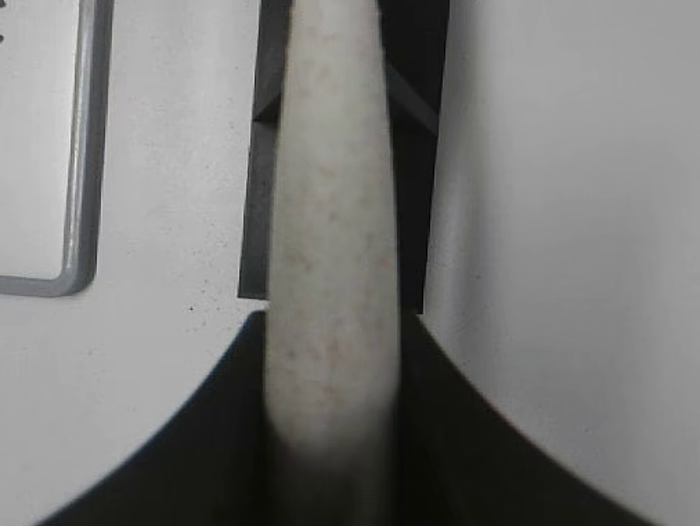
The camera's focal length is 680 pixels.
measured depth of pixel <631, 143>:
28 cm
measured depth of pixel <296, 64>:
9 cm
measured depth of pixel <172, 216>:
29 cm
